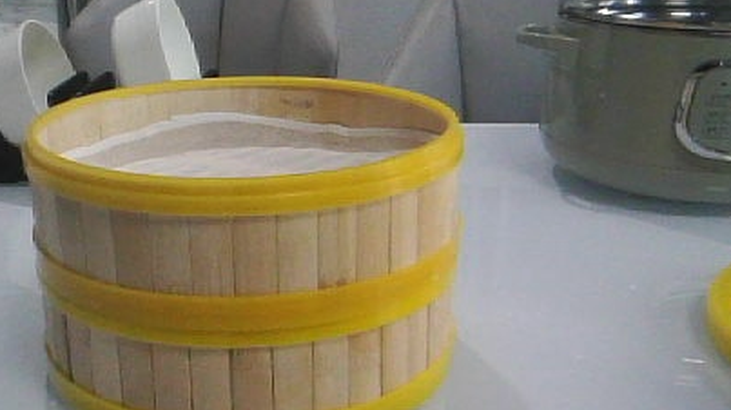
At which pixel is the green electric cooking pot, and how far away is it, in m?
(686, 115), 0.642 m
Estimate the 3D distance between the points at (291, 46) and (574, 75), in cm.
85.1
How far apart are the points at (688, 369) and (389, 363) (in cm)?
17.7
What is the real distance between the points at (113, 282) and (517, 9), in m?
0.861
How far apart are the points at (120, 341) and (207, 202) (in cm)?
8.0
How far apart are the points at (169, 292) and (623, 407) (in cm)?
23.1
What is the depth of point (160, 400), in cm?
39.7
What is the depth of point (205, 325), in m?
0.377
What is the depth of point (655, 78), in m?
0.654
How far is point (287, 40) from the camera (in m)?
1.496
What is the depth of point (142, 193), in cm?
36.2
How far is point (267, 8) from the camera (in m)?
1.529
